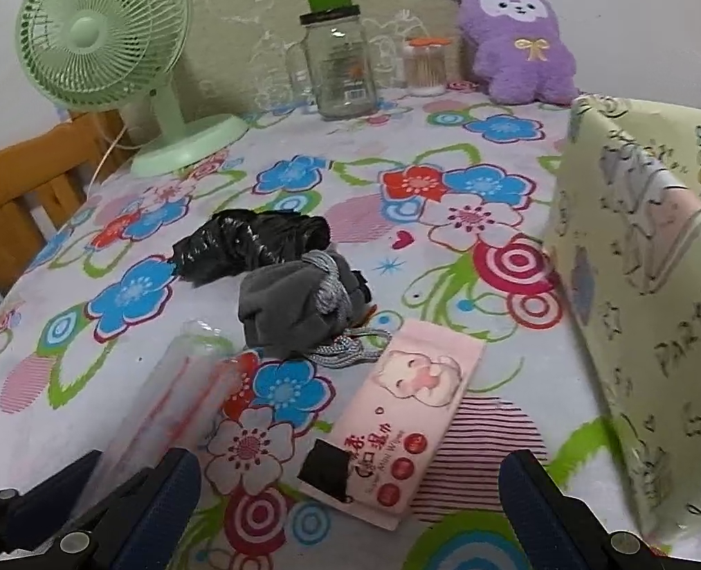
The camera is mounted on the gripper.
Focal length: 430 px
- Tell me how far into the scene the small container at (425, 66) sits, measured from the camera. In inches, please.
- 19.9 in
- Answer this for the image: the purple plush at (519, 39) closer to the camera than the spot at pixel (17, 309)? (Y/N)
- N
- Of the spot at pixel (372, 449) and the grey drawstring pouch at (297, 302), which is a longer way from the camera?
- the grey drawstring pouch at (297, 302)
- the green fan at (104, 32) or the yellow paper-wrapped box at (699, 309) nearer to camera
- the yellow paper-wrapped box
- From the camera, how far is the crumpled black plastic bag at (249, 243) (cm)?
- 24.2 cm
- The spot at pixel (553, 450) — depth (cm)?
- 14.0 cm
